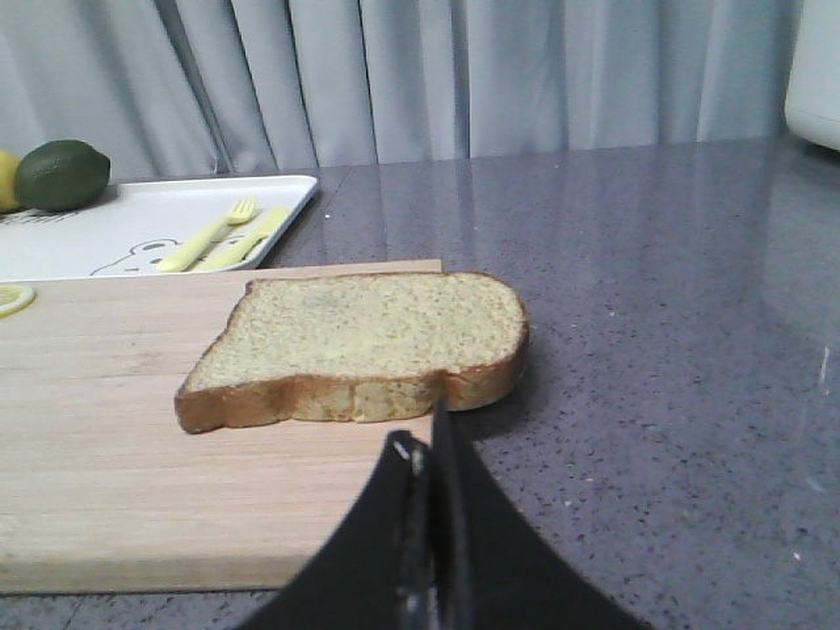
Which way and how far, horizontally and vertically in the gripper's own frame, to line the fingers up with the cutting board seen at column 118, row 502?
You'd move 10.6 cm to the left and 7.3 cm down.

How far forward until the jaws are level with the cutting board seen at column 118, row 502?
Estimated 8.7 cm.

